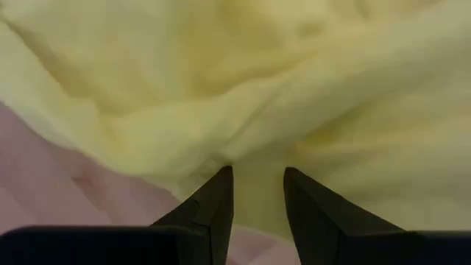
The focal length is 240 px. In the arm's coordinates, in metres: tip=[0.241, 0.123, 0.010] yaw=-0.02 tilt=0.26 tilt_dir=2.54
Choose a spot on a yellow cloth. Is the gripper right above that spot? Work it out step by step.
Yellow cloth: at (179, 87)
Going straight down, the gripper lands at: (262, 166)
Error right in the image ≈ -0.045 m
Error up in the image ≈ 0.038 m
Image right, in the arm's axes = (cos(yaw), sin(yaw)) = (cos(-0.02), sin(-0.02)) = (1.000, -0.020)
Image up, in the arm's axes = (-sin(yaw), cos(yaw)) = (0.020, 1.000)
Move = error right · image right + error up · image up = -0.045 · (1.000, -0.020) + 0.038 · (0.020, 1.000) = (-0.044, 0.039) m
New position = tip + move = (0.241, 0.123) + (-0.044, 0.039) = (0.197, 0.162) m
Length of the move = √((-0.044)² + 0.039²) = 0.059 m
Lined up (within 0.02 m)? 0.059 ≥ 0.02, so no
